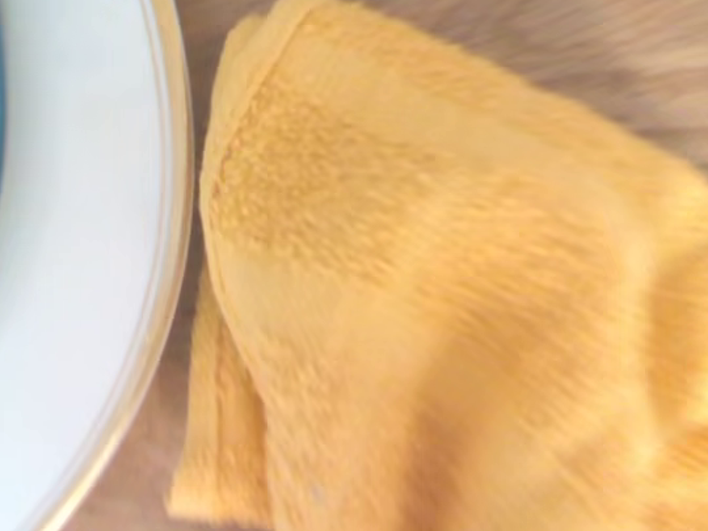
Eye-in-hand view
<question>Camera-to-point (125, 230) range?</question>
<answer>18.1 cm</answer>
<question>Camera-to-point (41, 355) range?</question>
<answer>18.6 cm</answer>
<question>Camera-to-point (30, 466) range?</question>
<answer>18.7 cm</answer>
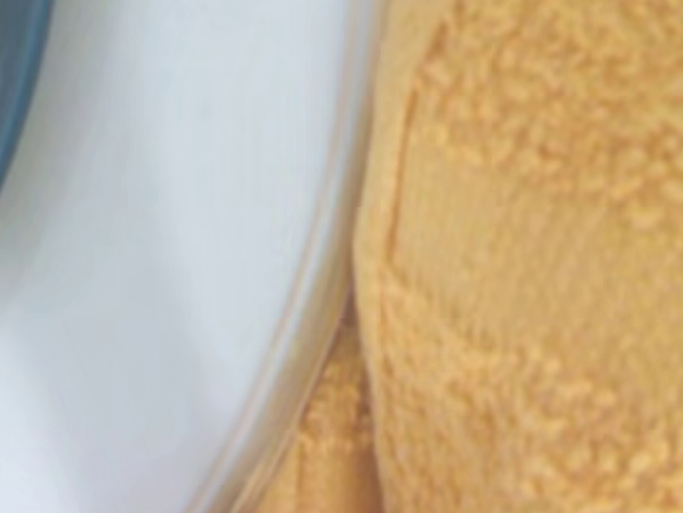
<question>Camera-to-point (247, 190) range?</question>
<answer>12.2 cm</answer>
<question>Camera-to-point (56, 458) range?</question>
<answer>12.8 cm</answer>
<question>Camera-to-point (322, 353) range?</question>
<answer>12.5 cm</answer>
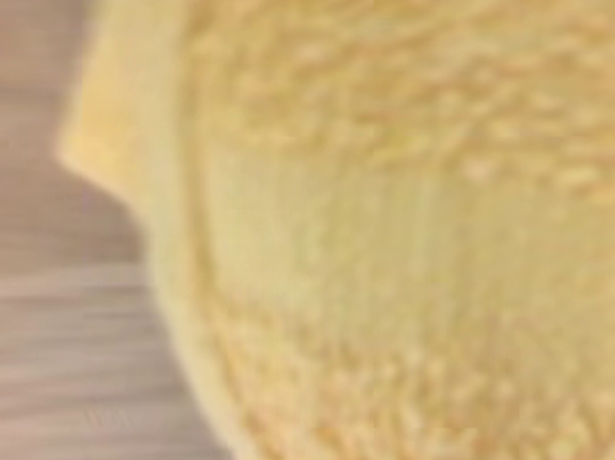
<question>Camera-to-point (199, 447) range?</question>
<answer>21.1 cm</answer>
<question>Camera-to-point (87, 360) range?</question>
<answer>21.0 cm</answer>
<question>Camera-to-point (3, 306) range?</question>
<answer>21.0 cm</answer>
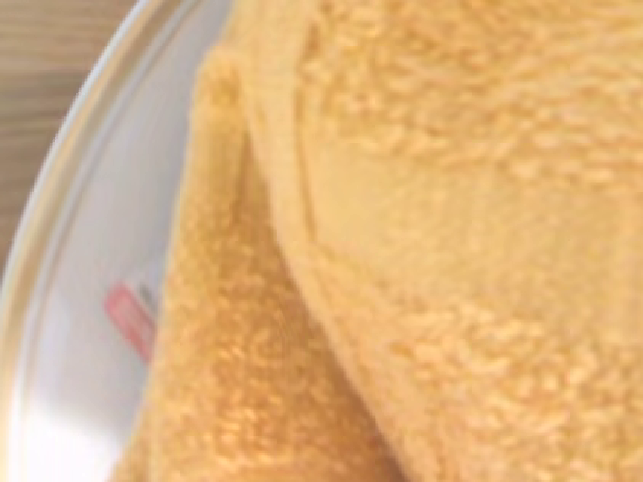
<question>Camera-to-point (15, 182) range?</question>
<answer>16.4 cm</answer>
<question>Camera-to-point (5, 72) range?</question>
<answer>16.0 cm</answer>
<question>Camera-to-point (92, 19) range?</question>
<answer>16.1 cm</answer>
